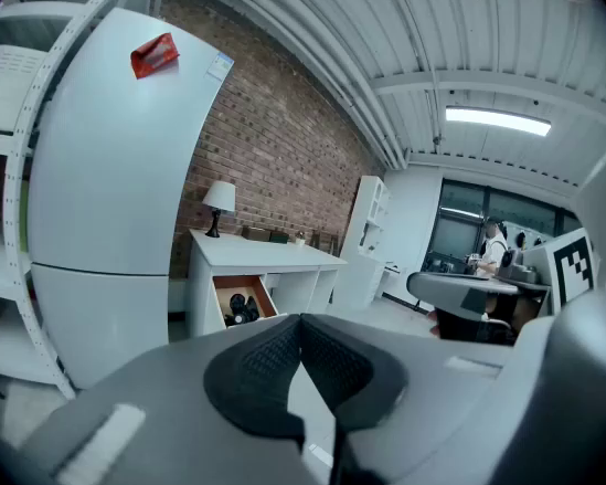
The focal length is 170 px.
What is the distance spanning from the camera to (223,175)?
1082 millimetres

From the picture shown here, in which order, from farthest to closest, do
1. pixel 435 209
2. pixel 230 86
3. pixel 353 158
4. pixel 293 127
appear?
pixel 435 209, pixel 353 158, pixel 293 127, pixel 230 86

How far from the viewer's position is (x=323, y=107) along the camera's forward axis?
1.543m

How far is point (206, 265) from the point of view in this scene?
734mm

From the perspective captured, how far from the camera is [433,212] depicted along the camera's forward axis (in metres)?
2.677

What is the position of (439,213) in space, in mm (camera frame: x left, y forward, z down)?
(-2817, 2825, -562)

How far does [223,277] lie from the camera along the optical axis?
828 mm

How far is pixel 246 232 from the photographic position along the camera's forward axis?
1276 millimetres

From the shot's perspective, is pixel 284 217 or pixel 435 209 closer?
pixel 284 217

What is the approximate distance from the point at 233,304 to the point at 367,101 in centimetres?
249.2

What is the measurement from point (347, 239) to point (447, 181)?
269.9 cm

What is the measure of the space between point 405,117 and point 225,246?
3.039 metres

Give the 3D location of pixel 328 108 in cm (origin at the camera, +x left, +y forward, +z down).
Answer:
(-29.8, 159.2, -155.3)

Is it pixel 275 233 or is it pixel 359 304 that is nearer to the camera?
pixel 275 233

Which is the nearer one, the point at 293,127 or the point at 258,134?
the point at 258,134

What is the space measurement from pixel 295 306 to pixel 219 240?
0.886 m

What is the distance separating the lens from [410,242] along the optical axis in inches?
113.72

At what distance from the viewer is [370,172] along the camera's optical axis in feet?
8.945

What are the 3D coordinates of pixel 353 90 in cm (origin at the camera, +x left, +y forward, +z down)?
(-56.5, 138.0, -167.5)

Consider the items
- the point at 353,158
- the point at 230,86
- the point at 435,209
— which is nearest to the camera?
the point at 230,86

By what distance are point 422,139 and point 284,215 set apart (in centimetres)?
294.0

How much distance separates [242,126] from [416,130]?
2.839 metres

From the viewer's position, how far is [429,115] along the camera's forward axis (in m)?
1.683
